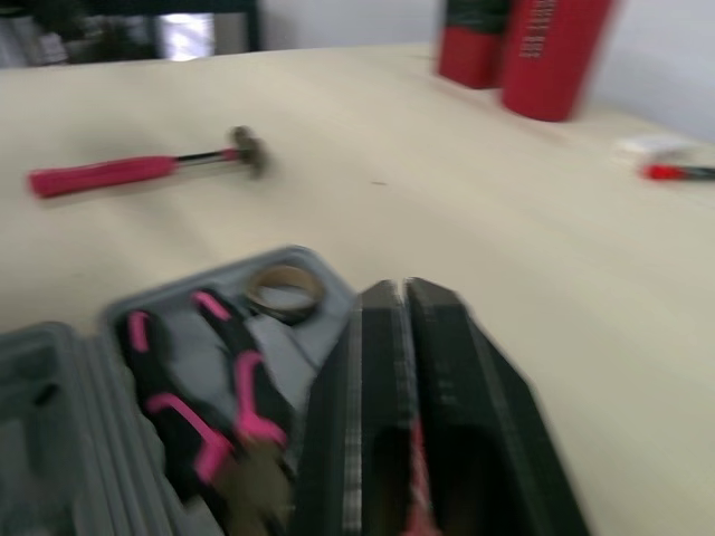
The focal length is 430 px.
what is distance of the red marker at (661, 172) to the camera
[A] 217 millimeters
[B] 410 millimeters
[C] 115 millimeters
B
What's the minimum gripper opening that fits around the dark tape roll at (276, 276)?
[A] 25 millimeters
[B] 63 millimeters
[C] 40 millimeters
C
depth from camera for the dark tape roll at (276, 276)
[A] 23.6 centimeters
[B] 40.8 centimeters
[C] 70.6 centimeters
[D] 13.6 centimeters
A
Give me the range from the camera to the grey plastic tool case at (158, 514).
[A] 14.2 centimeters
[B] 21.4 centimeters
A
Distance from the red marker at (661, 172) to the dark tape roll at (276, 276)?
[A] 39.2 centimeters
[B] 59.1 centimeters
A
